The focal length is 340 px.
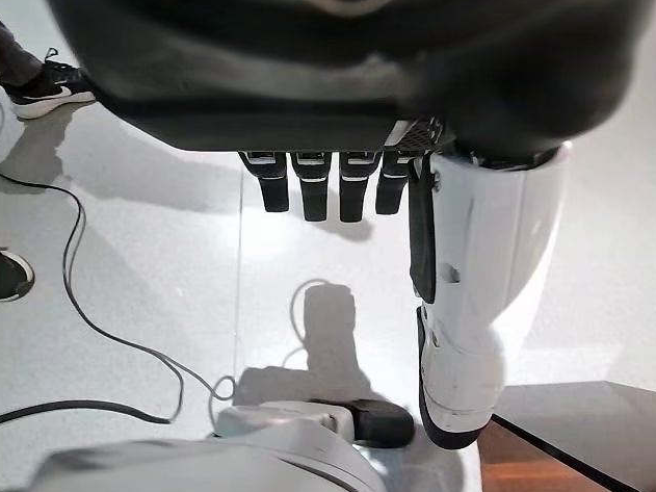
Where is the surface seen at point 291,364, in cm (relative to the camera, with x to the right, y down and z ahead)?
(-6.1, 19.9, 57.0)

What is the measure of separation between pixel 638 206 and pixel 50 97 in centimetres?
128.3

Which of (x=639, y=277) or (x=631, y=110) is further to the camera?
(x=631, y=110)

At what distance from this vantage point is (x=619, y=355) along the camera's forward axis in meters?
0.567

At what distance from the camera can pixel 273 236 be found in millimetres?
663

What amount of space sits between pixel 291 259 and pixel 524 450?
488mm

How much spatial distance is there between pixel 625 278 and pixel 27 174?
1.223 m

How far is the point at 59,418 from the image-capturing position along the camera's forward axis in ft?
1.790

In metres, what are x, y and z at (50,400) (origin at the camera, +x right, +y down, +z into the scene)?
(-0.448, 0.250, 0.557)

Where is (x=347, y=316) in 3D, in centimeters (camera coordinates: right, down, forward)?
(3.6, 12.6, 60.0)

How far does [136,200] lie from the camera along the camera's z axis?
0.700 metres

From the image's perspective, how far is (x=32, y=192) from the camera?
0.711 metres

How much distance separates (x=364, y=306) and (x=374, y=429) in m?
0.194

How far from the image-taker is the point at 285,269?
0.636 m

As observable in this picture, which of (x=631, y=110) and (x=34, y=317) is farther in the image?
(x=631, y=110)

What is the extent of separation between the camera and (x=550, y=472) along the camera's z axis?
0.501 meters

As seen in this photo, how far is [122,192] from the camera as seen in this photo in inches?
27.84

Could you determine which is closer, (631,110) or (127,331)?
(127,331)

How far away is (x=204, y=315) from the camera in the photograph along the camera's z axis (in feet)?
1.984

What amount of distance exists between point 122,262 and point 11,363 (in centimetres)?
23.0

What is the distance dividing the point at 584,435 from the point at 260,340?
0.544m
